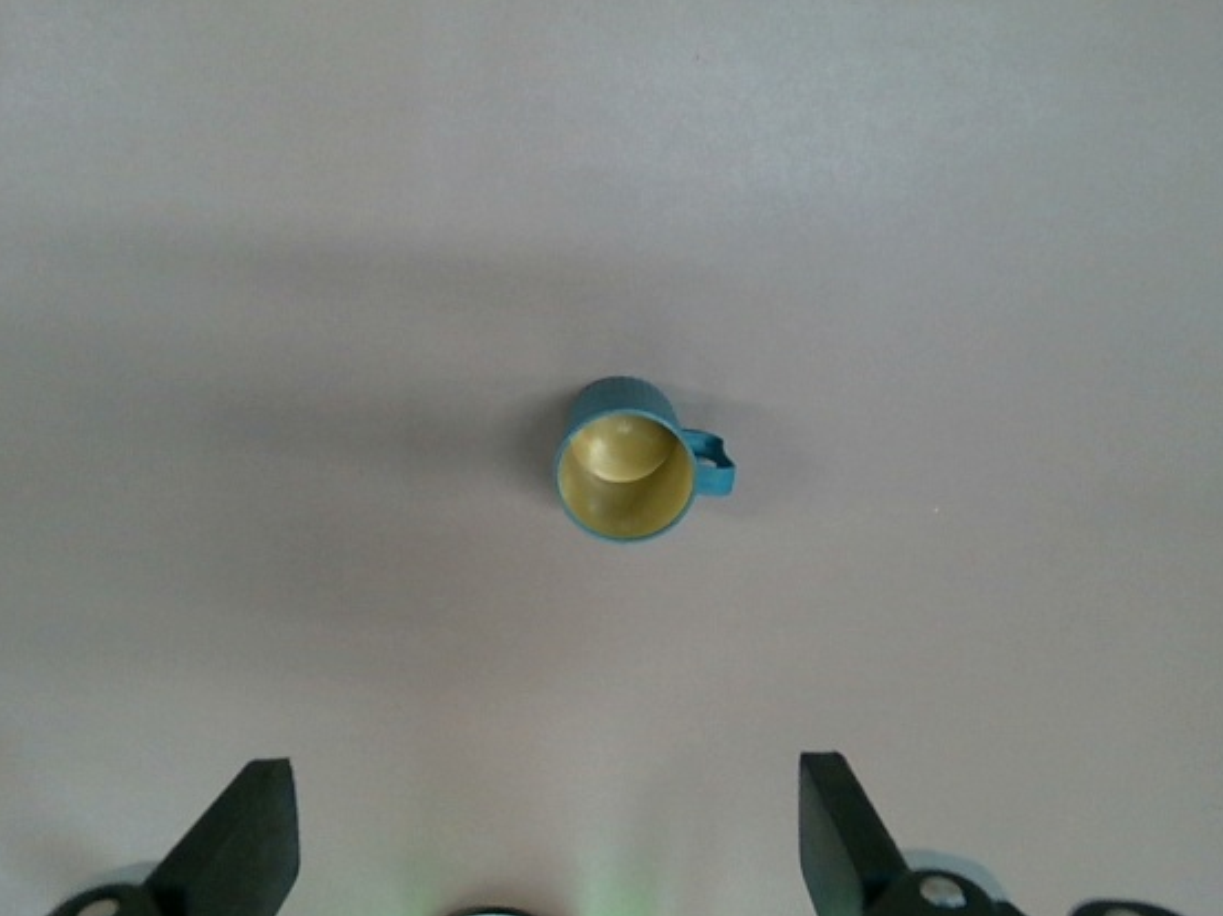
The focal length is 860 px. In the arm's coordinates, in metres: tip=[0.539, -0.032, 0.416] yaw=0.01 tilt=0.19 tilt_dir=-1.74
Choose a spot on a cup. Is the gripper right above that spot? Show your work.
Cup: pixel (631, 472)
Going straight down, the gripper lands at: (602, 361)
Gap right in the picture ≈ 0.019 m
Gap up in the picture ≈ -0.073 m
Picture right, in the arm's axes = (cos(yaw), sin(yaw)) = (cos(0.01), sin(0.01)) = (1.000, 0.010)
Picture up, in the arm's axes = (-sin(yaw), cos(yaw)) = (-0.010, 1.000)
Move = gap right · picture right + gap up · picture up = 0.019 · (1.000, 0.010) + (-0.073) · (-0.010, 1.000) = (0.020, -0.073) m
New position = tip + move = (0.539, -0.032) + (0.020, -0.073) = (0.559, -0.105) m
Distance to move = √(0.020² + (-0.073)²) = 0.076 m
Lined up (within 0.02 m)? 0.076 ≥ 0.02, so no
